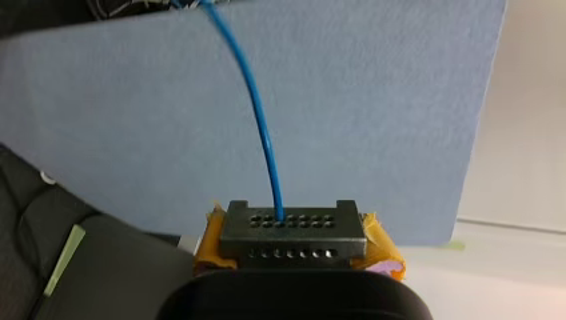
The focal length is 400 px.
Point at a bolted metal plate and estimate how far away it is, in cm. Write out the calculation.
Location: (315, 240)
Edge pixels: (222, 234), (363, 234)
Size in pixels = 363 - 222 = 141 px
True size ≈ 3.9 cm
Distance from the camera = focal length × true size / size in pixels = 400 × 3.9 / 141 = 11.1 cm
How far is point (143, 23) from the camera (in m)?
0.386
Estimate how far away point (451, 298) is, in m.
0.791
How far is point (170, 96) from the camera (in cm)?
46.6
